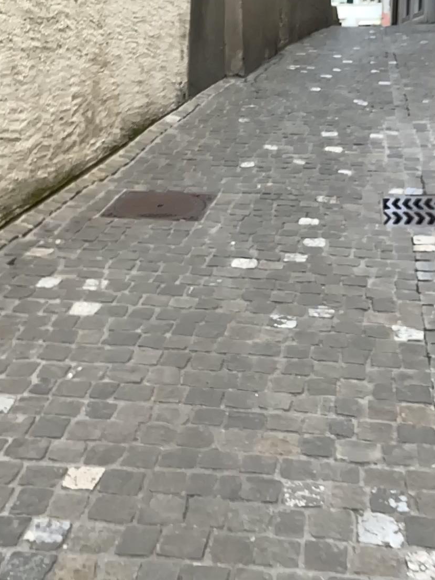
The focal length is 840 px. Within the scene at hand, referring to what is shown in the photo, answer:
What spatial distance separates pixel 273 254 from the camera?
3583 millimetres

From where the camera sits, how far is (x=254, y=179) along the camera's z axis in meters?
4.67

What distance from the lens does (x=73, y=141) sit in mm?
4545

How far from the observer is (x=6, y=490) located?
2.11 meters

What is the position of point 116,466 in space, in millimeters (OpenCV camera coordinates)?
(-255, 449, 2198)

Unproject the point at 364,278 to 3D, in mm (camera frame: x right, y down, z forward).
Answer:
(584, -46, 3340)

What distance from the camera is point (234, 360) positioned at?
272 centimetres

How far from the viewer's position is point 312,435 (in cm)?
232

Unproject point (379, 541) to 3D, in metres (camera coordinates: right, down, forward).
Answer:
(0.37, 0.57, 1.91)

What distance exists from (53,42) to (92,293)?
1.65 metres

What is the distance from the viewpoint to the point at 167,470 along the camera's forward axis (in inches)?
86.0

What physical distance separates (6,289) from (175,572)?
170 centimetres

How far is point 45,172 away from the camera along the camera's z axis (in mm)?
4220

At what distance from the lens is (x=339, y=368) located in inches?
105
